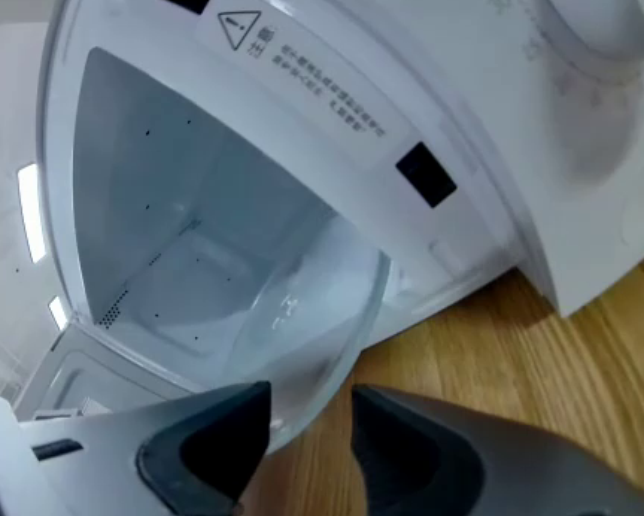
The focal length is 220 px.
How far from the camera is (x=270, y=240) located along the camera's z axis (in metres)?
0.393

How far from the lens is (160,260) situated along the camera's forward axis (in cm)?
29.3

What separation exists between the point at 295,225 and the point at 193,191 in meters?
0.174

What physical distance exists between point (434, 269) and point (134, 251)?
320 millimetres

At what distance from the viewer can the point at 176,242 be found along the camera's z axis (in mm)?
331

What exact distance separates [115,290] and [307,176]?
28.5 centimetres

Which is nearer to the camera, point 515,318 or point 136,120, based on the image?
point 515,318

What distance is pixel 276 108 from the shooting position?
2.51 inches

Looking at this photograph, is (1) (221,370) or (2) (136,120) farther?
(1) (221,370)

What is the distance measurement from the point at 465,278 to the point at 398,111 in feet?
0.254

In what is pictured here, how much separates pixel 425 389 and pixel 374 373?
0.042 meters

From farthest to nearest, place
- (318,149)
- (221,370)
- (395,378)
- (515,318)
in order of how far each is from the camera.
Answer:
(221,370), (395,378), (515,318), (318,149)

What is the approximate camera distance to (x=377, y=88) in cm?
5.8

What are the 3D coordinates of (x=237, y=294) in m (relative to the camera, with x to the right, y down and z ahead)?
(-0.144, 0.061, 0.365)

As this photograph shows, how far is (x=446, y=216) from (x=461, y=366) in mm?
80

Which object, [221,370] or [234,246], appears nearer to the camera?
[221,370]

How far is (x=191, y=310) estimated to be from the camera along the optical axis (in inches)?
11.59

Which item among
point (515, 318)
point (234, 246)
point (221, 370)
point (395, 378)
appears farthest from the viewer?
point (234, 246)

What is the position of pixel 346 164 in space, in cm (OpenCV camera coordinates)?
(0.8, -3.1, 7.3)

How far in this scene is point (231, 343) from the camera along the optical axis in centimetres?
29.3

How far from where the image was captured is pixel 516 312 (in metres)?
0.093

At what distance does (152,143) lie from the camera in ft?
0.561

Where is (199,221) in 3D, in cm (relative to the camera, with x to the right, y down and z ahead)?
(-21.9, -6.8, 37.0)
